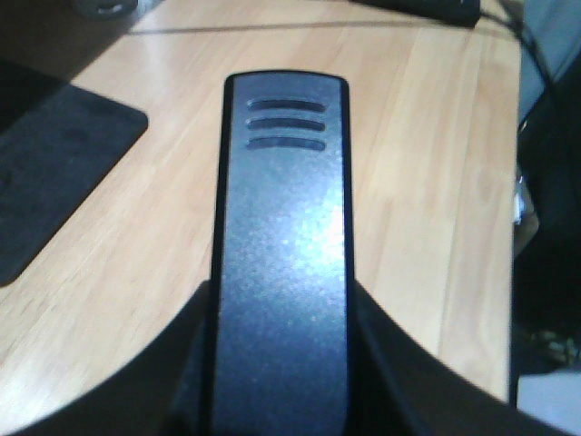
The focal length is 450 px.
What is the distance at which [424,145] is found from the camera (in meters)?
0.41

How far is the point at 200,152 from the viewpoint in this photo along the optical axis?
37.2cm

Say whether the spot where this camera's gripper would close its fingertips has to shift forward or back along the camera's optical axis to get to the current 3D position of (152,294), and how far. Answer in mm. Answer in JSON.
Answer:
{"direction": "forward", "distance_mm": 169}

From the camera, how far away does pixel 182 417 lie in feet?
0.21

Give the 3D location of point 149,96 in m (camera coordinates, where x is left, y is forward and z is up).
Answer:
(0.122, 0.414, 0.098)

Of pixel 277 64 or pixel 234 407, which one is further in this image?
pixel 277 64

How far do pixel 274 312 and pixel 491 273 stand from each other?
28.3cm

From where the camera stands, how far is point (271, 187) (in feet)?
0.32

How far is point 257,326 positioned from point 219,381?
1.3 cm

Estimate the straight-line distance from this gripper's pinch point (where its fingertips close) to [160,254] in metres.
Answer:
0.20

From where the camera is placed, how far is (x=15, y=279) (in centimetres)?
29.2

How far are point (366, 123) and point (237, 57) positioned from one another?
155 mm

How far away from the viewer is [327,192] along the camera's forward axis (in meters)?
0.10

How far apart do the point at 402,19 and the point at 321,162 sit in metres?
0.50

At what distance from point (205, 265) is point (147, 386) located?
241mm

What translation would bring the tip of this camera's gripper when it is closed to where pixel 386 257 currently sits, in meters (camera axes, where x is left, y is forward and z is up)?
(-0.075, 0.200, -0.009)

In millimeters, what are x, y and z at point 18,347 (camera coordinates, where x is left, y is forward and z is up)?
(156, 268, -86)

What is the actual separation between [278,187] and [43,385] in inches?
9.35

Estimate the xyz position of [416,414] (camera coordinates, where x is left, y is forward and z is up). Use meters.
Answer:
(-0.018, 0.061, -0.028)

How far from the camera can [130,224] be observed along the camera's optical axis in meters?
0.32

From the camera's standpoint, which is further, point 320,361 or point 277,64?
point 277,64

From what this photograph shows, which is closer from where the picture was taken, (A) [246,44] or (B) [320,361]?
(B) [320,361]

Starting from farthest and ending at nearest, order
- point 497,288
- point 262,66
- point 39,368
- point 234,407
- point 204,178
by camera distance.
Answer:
1. point 262,66
2. point 204,178
3. point 497,288
4. point 39,368
5. point 234,407

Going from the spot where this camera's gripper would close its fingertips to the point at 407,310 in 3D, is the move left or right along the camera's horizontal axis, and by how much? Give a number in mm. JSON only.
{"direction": "right", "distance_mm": 83}

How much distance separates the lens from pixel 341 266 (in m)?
0.09

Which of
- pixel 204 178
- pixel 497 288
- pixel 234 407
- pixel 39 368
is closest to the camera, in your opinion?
pixel 234 407

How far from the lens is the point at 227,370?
76 millimetres
